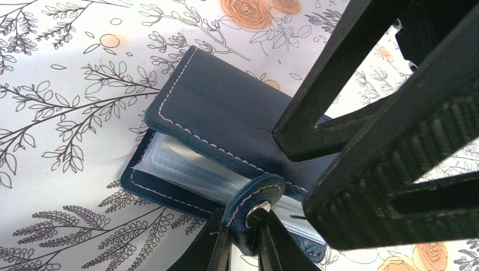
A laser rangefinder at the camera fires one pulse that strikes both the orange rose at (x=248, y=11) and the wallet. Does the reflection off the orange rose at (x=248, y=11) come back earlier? no
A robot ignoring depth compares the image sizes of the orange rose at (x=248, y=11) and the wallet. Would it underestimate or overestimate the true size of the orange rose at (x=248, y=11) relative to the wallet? underestimate
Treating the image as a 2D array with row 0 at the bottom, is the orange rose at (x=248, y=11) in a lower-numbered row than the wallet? no
